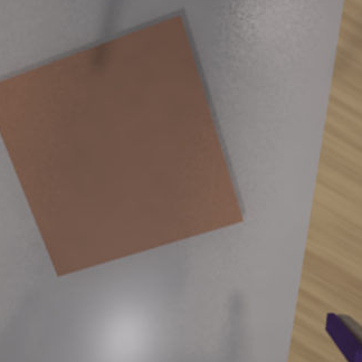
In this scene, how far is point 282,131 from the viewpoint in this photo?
0.629 ft

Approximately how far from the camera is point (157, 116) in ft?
0.614

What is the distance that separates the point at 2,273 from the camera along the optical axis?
0.211 meters

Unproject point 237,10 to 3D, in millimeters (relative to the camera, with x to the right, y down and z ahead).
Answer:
(28, -84, 184)

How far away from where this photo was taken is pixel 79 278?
0.686 feet

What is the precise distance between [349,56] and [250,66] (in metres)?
0.049

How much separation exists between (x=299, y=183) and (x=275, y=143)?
0.082 ft

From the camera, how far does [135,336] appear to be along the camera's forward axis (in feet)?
0.698

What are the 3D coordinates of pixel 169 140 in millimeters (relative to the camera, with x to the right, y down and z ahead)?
(-6, -21, 189)

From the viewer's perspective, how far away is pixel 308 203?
0.646ft

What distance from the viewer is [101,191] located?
19.4 cm

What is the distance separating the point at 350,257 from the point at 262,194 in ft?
0.199

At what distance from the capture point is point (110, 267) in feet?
0.680

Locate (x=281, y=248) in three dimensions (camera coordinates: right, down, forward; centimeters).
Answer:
(5.5, 3.8, 20.1)

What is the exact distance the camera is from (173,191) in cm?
19.3
